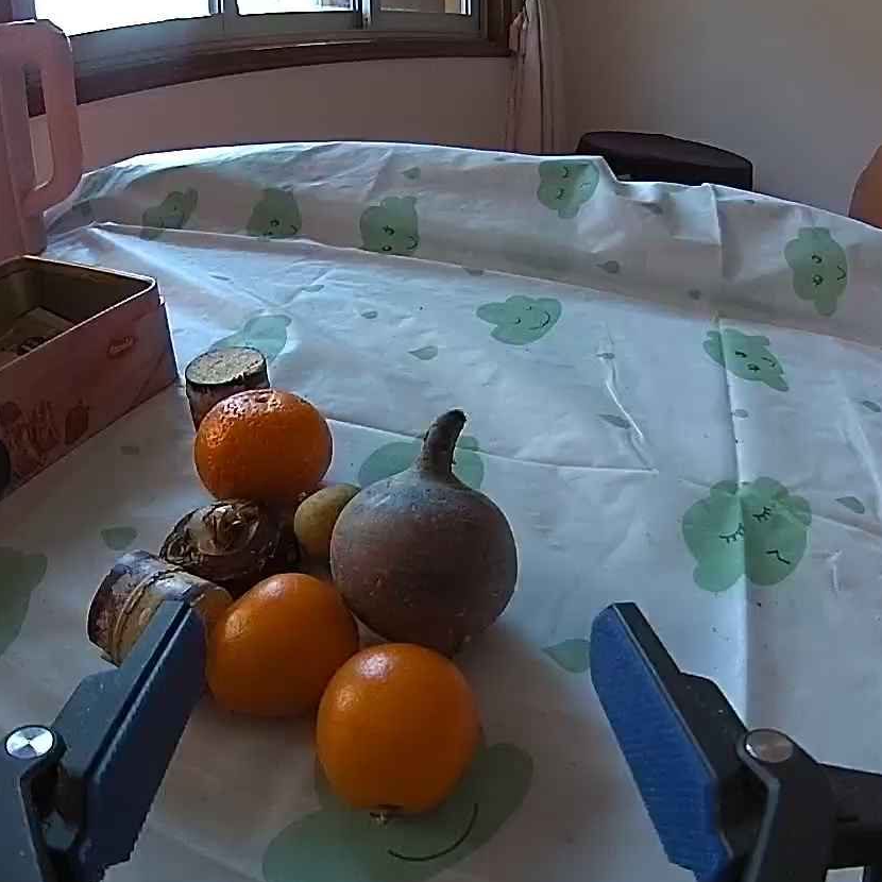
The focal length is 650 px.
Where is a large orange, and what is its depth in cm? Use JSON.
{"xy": [266, 447], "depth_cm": 20.7}
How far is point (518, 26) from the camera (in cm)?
199.0
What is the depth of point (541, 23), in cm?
195.1
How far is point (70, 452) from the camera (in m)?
0.253
